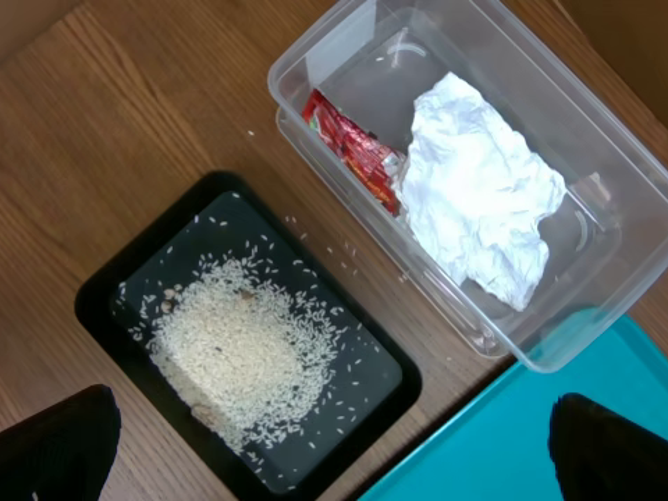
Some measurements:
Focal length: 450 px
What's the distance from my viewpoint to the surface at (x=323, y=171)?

Roughly 44.3 centimeters from the viewpoint.

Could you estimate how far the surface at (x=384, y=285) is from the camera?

Around 43.5 centimeters.

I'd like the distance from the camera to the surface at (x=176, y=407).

About 41.7 centimeters from the camera.

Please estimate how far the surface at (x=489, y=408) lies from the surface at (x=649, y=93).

Estimated: 35.6 centimeters.

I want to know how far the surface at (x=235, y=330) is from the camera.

Approximately 42.6 centimeters.

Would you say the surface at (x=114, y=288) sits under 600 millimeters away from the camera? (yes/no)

yes

